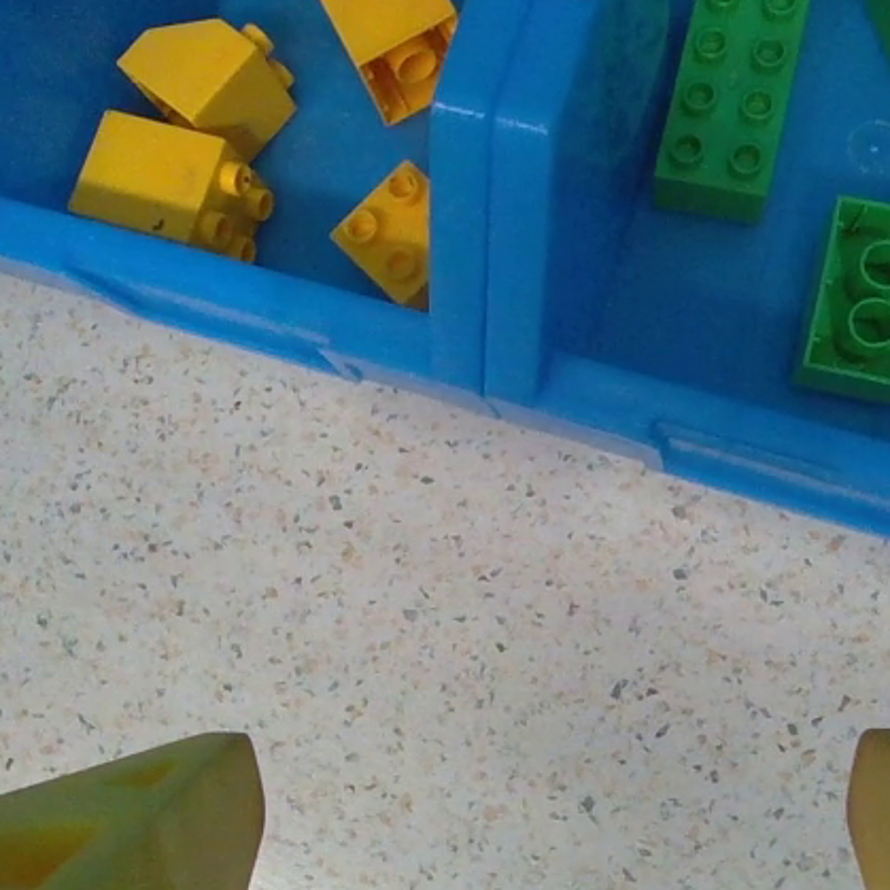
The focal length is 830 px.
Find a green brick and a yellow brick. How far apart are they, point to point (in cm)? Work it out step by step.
Green brick: at (733, 86), depth ≈ 23.1 cm
Yellow brick: at (383, 234), depth ≈ 23.5 cm
Gap in the image plane ≈ 10.6 cm
Depth gap = 23.5 − 23.1 = 0.4 cm
Straight-line distance = √(gap in the image plane² + depth gap²) = √(10.6² + 0.4²) = 10.6 cm
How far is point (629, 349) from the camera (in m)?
0.241
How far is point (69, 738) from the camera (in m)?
0.245
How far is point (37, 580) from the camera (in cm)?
25.3
